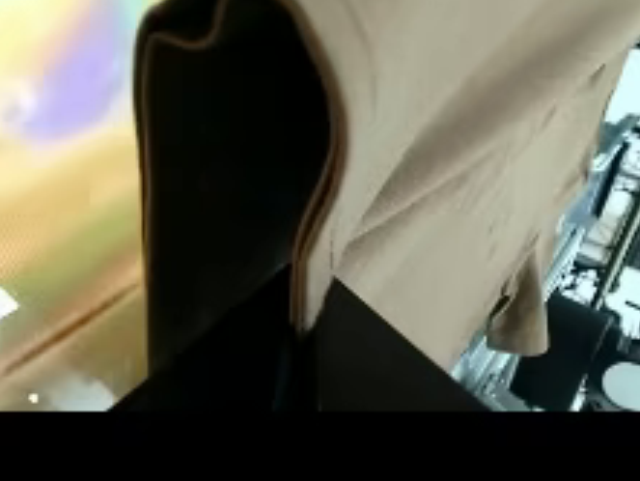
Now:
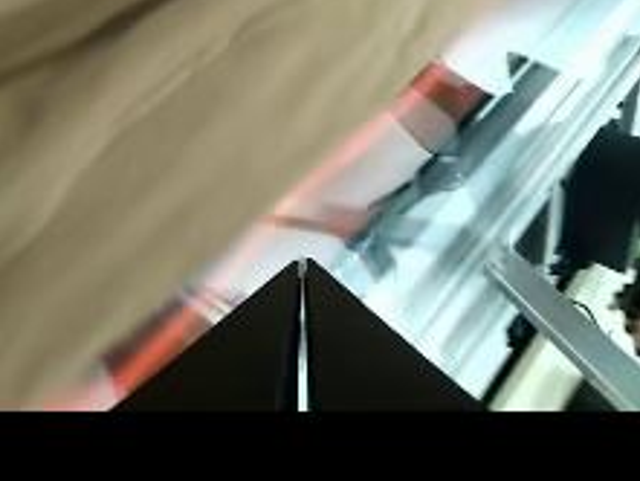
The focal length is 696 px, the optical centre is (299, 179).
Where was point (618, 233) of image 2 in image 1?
[565, 385]
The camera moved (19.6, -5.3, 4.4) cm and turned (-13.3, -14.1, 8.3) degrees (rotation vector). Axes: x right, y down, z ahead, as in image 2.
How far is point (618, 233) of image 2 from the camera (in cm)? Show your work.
Same point in image 1: (565, 385)
Lens distortion: small
With the camera's turn undone = (565, 385) rotated by (13.3, 14.1, -8.3) degrees = (791, 177)
Shift in x = 791 - 618 = 173 px
Pixels from centre = 791 - 299 = 492 px
Depth = (focal length * move right - pixels from centre * move ahead) / shift = (696 * 19.6 - 492 * 4.4) / 173 = (13641.6 - 2164.8) / 173 = 11476.8 / 173 = 66.3 cm
